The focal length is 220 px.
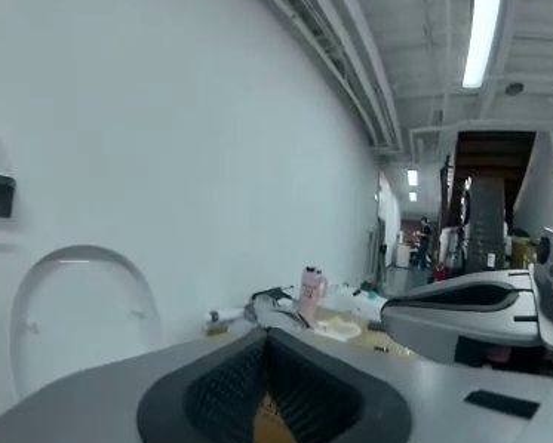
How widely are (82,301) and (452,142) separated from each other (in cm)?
444.9

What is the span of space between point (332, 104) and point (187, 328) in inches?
88.48

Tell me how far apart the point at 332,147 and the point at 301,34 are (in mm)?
1042

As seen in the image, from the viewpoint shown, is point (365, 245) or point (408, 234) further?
point (408, 234)

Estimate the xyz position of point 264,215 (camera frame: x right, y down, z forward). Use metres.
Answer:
(-0.066, -0.033, 1.237)

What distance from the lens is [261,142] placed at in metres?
1.187

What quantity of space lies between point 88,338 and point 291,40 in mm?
2019

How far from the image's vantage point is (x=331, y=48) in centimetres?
166.3

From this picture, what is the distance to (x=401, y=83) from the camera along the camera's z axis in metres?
2.247

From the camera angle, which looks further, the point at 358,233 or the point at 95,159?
the point at 358,233

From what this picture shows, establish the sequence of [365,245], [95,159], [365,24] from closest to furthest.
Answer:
[95,159] < [365,24] < [365,245]

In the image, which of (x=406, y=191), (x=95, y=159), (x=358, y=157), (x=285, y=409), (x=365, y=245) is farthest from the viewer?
(x=406, y=191)

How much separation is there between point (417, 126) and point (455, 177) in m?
1.044

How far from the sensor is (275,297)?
46.54 inches

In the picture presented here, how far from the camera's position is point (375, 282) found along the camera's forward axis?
11.105 ft

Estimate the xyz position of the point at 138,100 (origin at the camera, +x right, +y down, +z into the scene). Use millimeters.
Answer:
(-467, -420, 628)

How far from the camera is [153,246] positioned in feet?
2.357

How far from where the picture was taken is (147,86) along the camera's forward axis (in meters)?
0.646

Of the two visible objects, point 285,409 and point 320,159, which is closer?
point 285,409

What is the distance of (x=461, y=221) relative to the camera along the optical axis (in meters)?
3.031

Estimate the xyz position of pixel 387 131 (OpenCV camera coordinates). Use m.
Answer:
(1.611, -1.299, 2.933)

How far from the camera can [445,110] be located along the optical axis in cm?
230.6

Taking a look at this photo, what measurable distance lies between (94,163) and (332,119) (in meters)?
2.064
